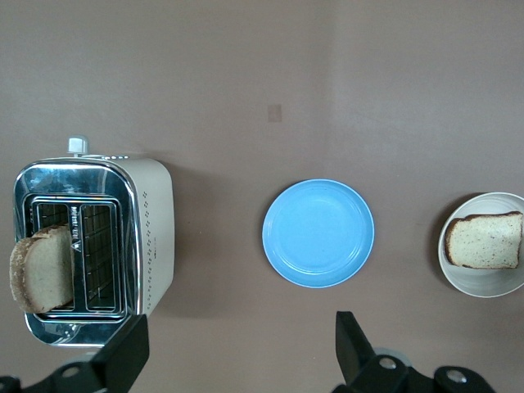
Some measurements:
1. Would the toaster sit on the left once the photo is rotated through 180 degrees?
No
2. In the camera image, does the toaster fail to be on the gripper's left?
No
